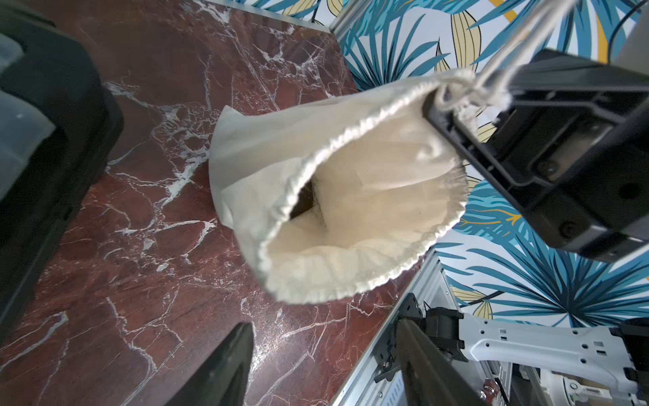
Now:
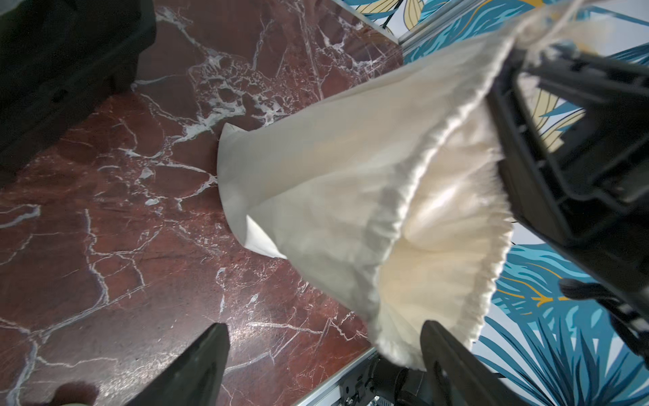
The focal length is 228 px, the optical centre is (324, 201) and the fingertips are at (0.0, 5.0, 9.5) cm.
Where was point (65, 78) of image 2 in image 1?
[68, 195]
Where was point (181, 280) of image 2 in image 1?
[212, 324]
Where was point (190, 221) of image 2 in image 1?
[201, 269]
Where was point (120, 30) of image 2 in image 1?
[96, 134]
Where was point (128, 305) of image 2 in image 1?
[174, 364]
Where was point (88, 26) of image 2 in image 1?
[76, 146]
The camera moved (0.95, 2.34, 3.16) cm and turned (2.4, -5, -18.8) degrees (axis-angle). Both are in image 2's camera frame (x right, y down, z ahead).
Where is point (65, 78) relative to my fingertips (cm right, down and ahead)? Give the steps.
Same point in image 1: (68, 195)
Lens distortion: small
With the camera's turn undone = (68, 195) rotated by (-2.4, 5, 18.8) degrees = (123, 133)
Shift in x = 123 - 65 = 58 px
Pixels from centre = 123 - 324 = -201 px
Depth = (focal length * move right - pixels from centre * move ahead) / shift = (228 * 0.95 - (-201) * 3.16) / 58 = (216.6 - (-635.16)) / 58 = 851.76 / 58 = 14.7 cm
Right of the camera ≈ -16.8 cm
Down from the camera ≈ -7.5 cm
Offset = (right, down, depth) - fingertips = (-16.8, -7.5, 14.7) - (0.0, 5.0, 9.5) = (-16.8, -12.5, 5.2) cm
Would the fingertips close on that exact spot? no
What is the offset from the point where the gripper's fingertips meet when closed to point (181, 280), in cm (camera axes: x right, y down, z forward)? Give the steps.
Same point in image 1: (212, 324)
Lens distortion: small, but non-square pixels can throw off triangulation
Depth ≈ 28.1 cm
Right of the camera ≈ -17.7 cm
Down from the camera ≈ 9.1 cm
Offset = (right, down, depth) - fingertips = (-17.7, 9.1, 28.1) - (0.0, 5.0, 9.5) = (-17.7, 4.1, 18.6) cm
Would the fingertips close on that exact spot? no
